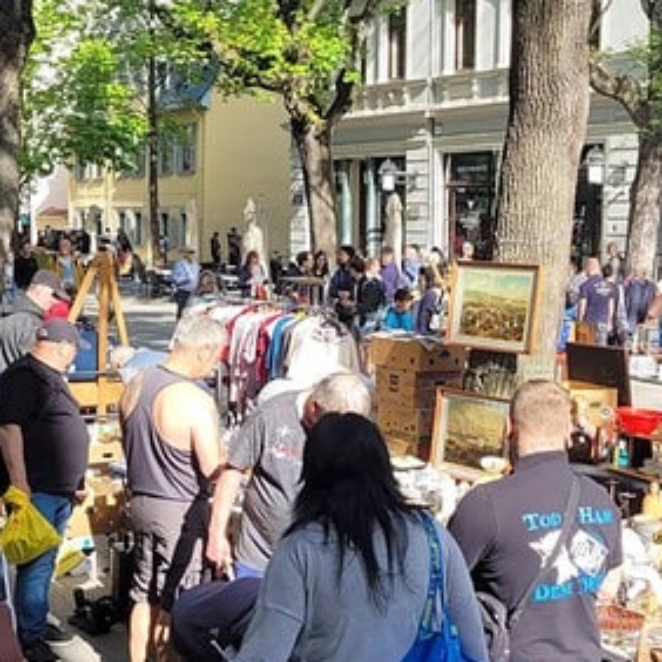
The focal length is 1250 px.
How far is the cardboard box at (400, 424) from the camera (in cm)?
804.7
